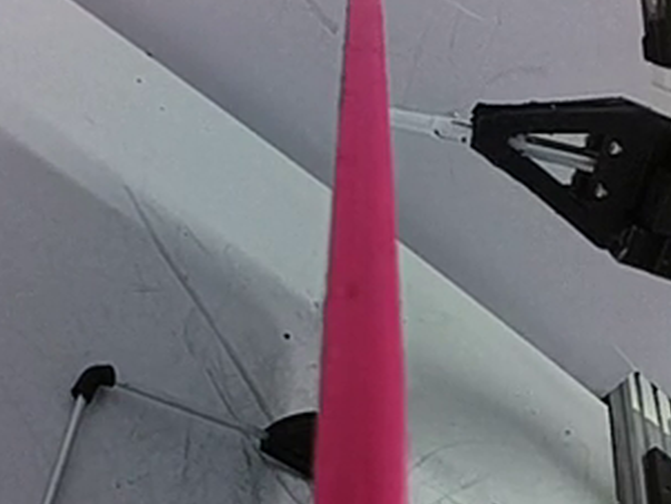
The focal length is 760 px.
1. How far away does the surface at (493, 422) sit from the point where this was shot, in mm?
around 548 millimeters
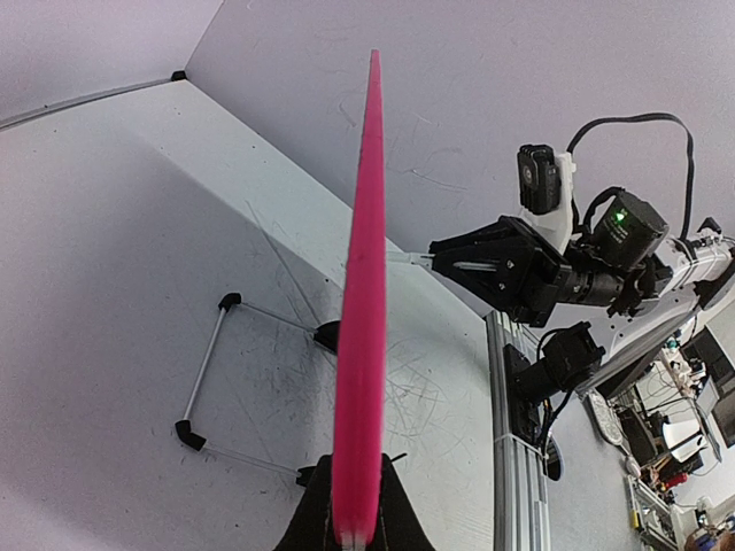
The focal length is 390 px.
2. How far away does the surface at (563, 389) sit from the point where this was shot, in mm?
around 504 millimeters
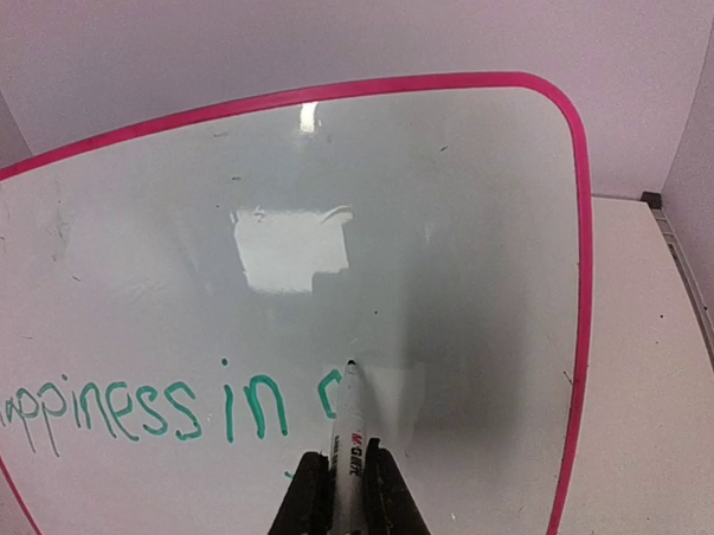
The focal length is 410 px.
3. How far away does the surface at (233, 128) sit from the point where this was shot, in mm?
around 142 millimeters
